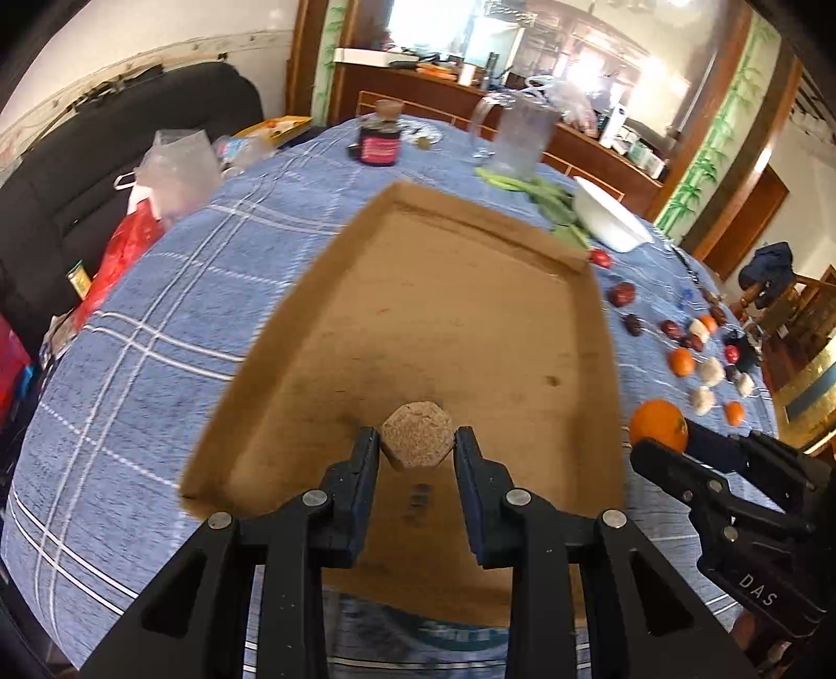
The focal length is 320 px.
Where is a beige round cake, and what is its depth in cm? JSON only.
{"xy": [416, 434], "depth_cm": 11.5}
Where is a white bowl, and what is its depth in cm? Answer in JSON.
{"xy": [607, 220], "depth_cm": 34.8}
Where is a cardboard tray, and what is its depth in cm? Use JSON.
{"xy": [439, 298], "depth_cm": 23.9}
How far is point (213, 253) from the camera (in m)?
0.22
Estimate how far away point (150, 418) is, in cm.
13.5
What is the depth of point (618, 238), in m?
0.36
